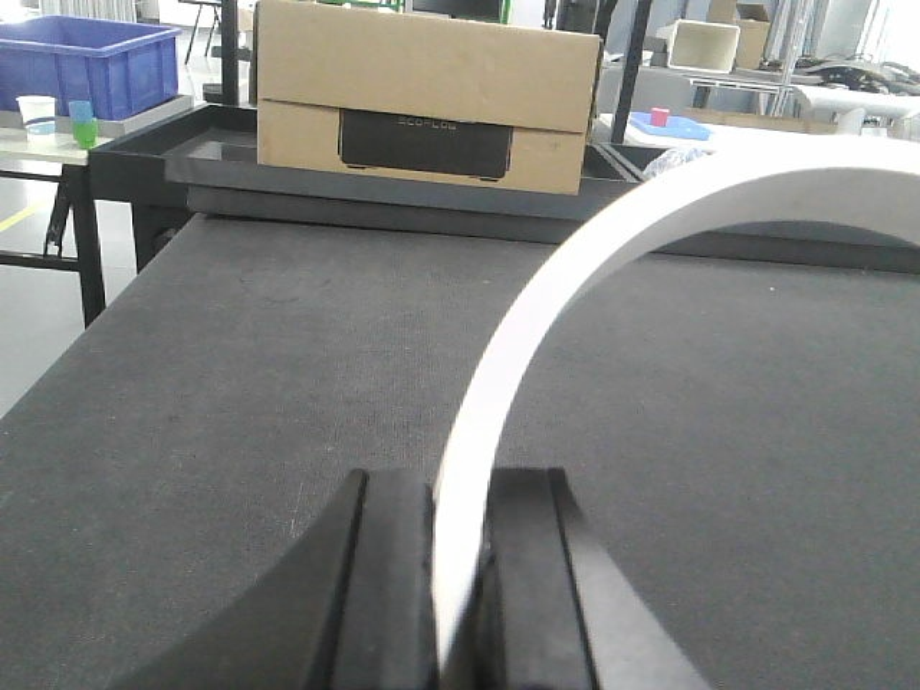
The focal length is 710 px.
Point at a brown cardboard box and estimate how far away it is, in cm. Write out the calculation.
Position in the image: (427, 89)
Opposite edges: (257, 80), (590, 115)
Size in the image = √((590 − 257)² + (115 − 80)²) = 335 px
True size ≈ 45.2 cm
Distance from the camera = focal length × true size / size in the image = 710 × 45.2 / 335 = 95.8 cm
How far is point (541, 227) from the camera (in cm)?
102.5
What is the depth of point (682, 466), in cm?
57.4
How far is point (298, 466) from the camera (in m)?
0.524
